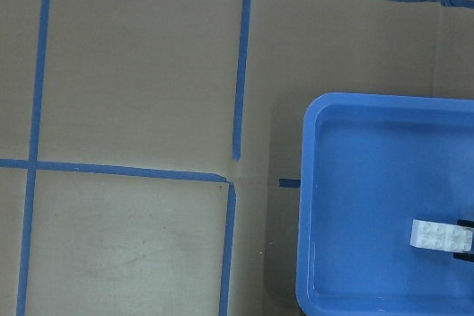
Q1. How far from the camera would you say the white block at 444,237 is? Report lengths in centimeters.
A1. 50.0 centimeters

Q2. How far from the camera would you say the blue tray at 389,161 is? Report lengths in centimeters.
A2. 51.8 centimeters

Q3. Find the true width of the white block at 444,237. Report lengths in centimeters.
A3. 3.1 centimeters

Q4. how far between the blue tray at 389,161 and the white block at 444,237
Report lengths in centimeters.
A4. 11.2 centimeters

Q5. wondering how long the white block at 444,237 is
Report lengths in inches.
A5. 2.8 inches

